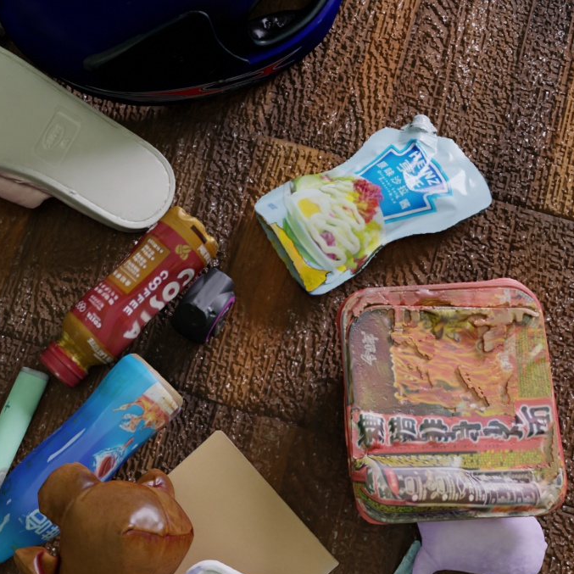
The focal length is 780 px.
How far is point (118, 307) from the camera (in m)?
0.63
